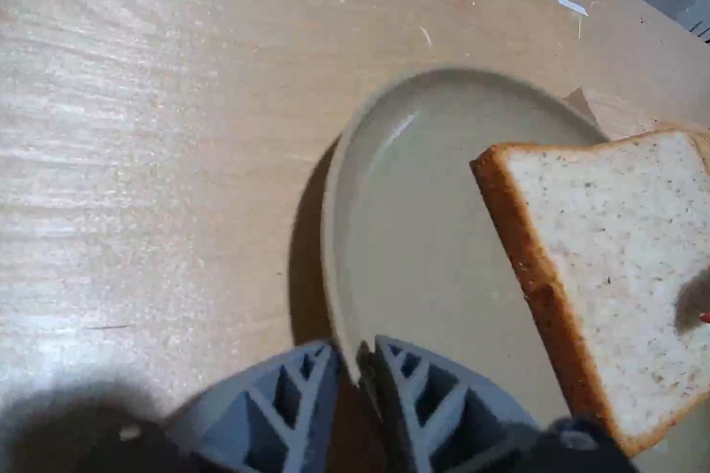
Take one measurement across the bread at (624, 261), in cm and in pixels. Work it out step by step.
True size ≈ 10.8 cm
Edge pixels: (565, 147), (698, 402)
Size in pixels = √((698 − 565)² + (402 − 147)²) = 288 px
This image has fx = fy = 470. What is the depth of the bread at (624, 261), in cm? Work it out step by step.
Distance from the camera = focal length × true size / size in pixels = 470 × 10.8 / 288 = 17.6 cm
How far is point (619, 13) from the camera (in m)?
0.452
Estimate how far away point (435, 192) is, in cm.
16.4
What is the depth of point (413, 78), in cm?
16.8
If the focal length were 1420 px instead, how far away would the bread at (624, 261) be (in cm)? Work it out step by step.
Distance from the camera = focal length × true size / size in pixels = 1420 × 10.8 / 288 = 53.3 cm
